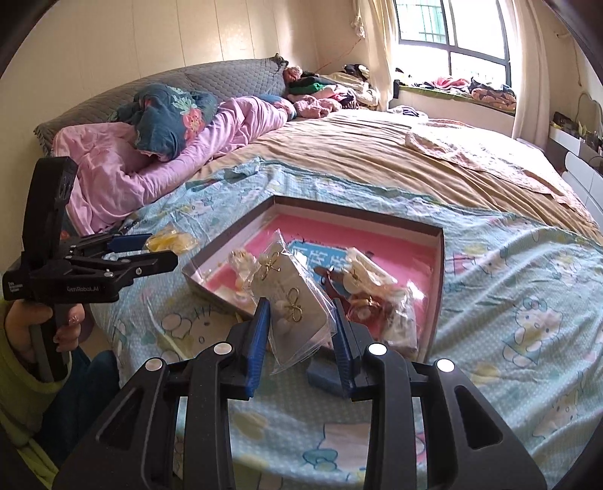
Depth of the pink-lined tray at 439,264 from the viewer, in cm? No need to be exact. Roughly 26 cm.
Depth of the spot at pixel 140,224 from the viewer, in cm? No need to be exact. Roughly 47 cm.
Depth of the spot at pixel 274,84 from the viewer, in cm? No need to be exact. Roughly 171 cm.
Depth of the spot at pixel 302,370 from the viewer, in cm? No need to be exact. Roughly 20 cm.
Depth of the bagged earring card at 292,301 from the viewer, in cm? No need to be exact. Roughly 12 cm.
Depth of the spot at pixel 400,212 from the viewer, in cm? No need to be exact. Roughly 39 cm.
